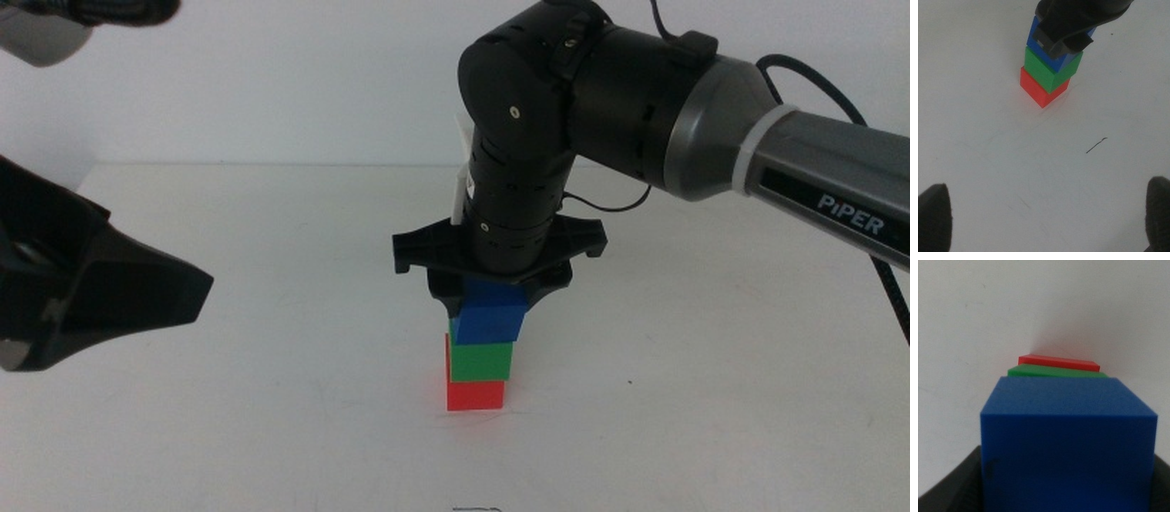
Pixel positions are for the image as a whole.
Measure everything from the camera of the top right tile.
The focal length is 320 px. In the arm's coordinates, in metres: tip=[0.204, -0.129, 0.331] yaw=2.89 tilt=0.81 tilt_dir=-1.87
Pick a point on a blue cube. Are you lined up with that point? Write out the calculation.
Blue cube: at (1044, 55)
Going straight down, the gripper lands at: (1038, 250)
Gap right in the picture: about 0.010 m
Gap up in the picture: about 0.187 m
Picture right, in the arm's axes = (cos(yaw), sin(yaw)) = (cos(2.89), sin(2.89)) = (-0.969, 0.249)
Picture up, in the arm's axes = (-sin(yaw), cos(yaw)) = (-0.249, -0.969)
Move = gap right * picture right + gap up * picture up = 0.010 * (-0.969, 0.249) + 0.187 * (-0.249, -0.969) = (-0.056, -0.179) m
New position = tip + move = (0.204, -0.129) + (-0.056, -0.179) = (0.148, -0.308) m
Distance to move = sqrt((-0.056)^2 + (-0.179)^2) = 0.188 m
Lined up (within 0.02 m)? 0.188 >= 0.02, so no
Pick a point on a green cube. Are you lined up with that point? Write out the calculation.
Green cube: at (1046, 75)
Going straight down, the gripper lands at: (1038, 250)
Gap right in the picture: about 0.012 m
Gap up in the picture: about 0.181 m
Picture right, in the arm's axes = (cos(yaw), sin(yaw)) = (cos(2.89), sin(2.89)) = (-0.969, 0.249)
Picture up, in the arm's axes = (-sin(yaw), cos(yaw)) = (-0.249, -0.969)
Move = gap right * picture right + gap up * picture up = 0.012 * (-0.969, 0.249) + 0.181 * (-0.249, -0.969) = (-0.057, -0.172) m
New position = tip + move = (0.204, -0.129) + (-0.057, -0.172) = (0.147, -0.301) m
Distance to move = sqrt((-0.057)^2 + (-0.172)^2) = 0.181 m
Lined up (within 0.02 m)? 0.181 >= 0.02, so no
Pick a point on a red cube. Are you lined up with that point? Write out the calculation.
Red cube: at (1038, 93)
Going straight down, the gripper lands at: (1038, 250)
Gap right in the picture: about 0.005 m
Gap up in the picture: about 0.191 m
Picture right, in the arm's axes = (cos(yaw), sin(yaw)) = (cos(2.89), sin(2.89)) = (-0.969, 0.249)
Picture up, in the arm's axes = (-sin(yaw), cos(yaw)) = (-0.249, -0.969)
Move = gap right * picture right + gap up * picture up = 0.005 * (-0.969, 0.249) + 0.191 * (-0.249, -0.969) = (-0.052, -0.184) m
New position = tip + move = (0.204, -0.129) + (-0.052, -0.184) = (0.152, -0.313) m
Distance to move = sqrt((-0.052)^2 + (-0.184)^2) = 0.191 m
Lined up (within 0.02 m)? 0.191 >= 0.02, so no
